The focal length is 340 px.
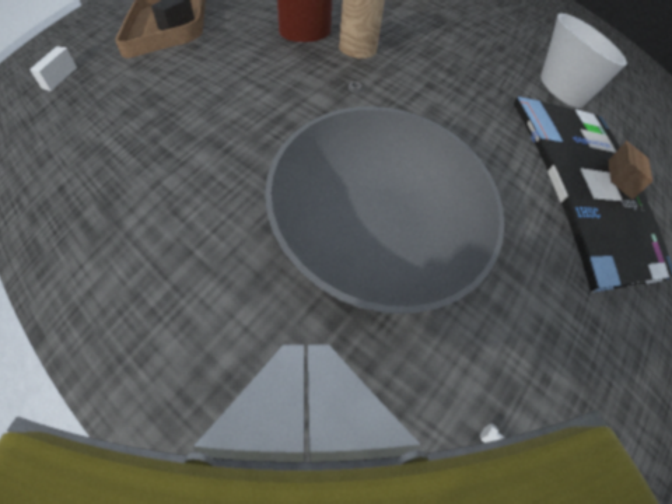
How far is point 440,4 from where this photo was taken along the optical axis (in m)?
0.374

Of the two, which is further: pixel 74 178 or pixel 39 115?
pixel 39 115

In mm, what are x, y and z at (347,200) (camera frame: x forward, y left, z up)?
(213, -8, 32)

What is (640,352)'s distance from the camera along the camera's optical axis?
0.613 feet

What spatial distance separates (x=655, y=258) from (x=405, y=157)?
0.820ft

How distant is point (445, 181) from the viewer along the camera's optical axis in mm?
209

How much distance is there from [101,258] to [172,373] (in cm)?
9.3

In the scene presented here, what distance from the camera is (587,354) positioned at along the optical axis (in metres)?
0.185

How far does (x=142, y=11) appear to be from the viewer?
1.088 feet

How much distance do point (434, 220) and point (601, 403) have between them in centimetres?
17.6

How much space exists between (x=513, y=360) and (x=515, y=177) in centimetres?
14.1

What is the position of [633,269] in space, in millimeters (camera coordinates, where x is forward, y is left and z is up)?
(206, -242, -14)

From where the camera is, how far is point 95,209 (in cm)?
20.2

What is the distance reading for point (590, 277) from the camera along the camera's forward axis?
8.08 inches

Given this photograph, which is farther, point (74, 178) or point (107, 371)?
point (74, 178)

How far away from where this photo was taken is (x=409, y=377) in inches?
6.85
